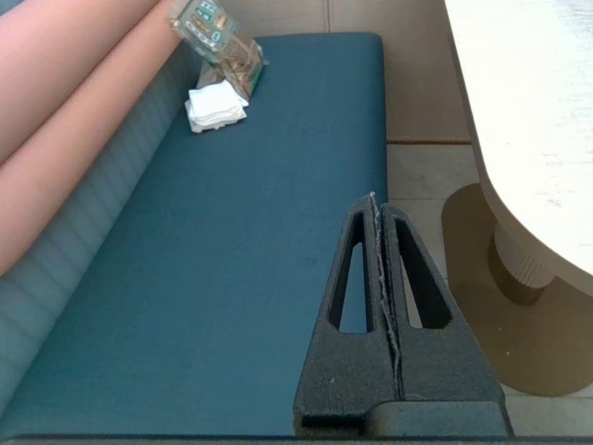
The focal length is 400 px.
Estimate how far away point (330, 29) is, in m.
1.463
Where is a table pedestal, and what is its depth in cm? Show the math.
Pixel: (532, 317)
Edges: (444, 238), (590, 383)
Span in pixels = sqrt((590 - 444)**2 + (383 - 238)**2) = 206 px
True span ~ 57.8 cm
Distance from the camera = focal length * true span / span in pixels = 400 * 57.8 / 206 = 112.2 cm
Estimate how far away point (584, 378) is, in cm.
104.5
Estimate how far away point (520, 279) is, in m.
1.120
